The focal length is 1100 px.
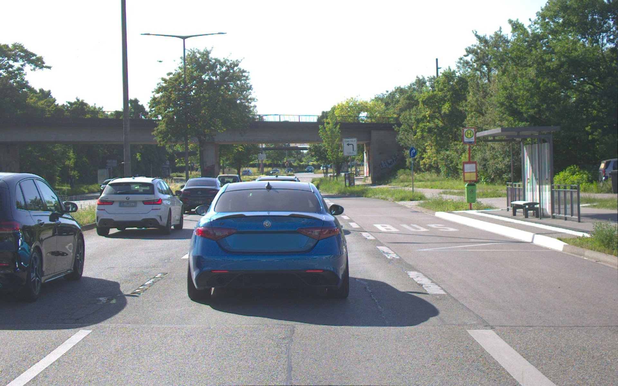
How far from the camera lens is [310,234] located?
11794mm

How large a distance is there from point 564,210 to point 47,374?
79.5 ft

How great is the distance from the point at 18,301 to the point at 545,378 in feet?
20.1

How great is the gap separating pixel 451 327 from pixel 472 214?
26.3 m

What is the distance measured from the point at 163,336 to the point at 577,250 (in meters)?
12.5

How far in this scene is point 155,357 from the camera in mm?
9248

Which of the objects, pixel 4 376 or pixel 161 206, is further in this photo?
pixel 161 206

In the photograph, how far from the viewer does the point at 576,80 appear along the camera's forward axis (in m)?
60.7

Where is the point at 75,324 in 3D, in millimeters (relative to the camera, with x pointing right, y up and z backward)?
(-2343, -1364, -11156)

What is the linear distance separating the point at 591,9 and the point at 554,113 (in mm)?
6073

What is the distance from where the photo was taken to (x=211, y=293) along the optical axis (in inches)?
467

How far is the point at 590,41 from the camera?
214 feet

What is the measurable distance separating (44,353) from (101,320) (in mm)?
2202

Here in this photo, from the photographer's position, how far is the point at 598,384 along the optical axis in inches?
321

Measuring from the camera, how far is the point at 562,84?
60802 millimetres

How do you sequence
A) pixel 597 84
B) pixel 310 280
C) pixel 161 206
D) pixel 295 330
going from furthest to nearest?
pixel 597 84
pixel 161 206
pixel 310 280
pixel 295 330

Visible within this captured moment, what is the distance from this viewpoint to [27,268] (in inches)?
484

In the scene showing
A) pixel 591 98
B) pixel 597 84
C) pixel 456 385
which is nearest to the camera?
pixel 456 385

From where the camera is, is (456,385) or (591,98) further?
(591,98)

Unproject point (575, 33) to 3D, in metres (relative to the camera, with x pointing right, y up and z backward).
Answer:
(15.64, 8.98, -64.27)

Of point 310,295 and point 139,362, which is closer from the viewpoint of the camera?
point 139,362

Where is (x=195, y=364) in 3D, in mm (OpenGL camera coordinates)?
(-895, -1410, -8892)

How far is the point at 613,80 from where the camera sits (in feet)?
201
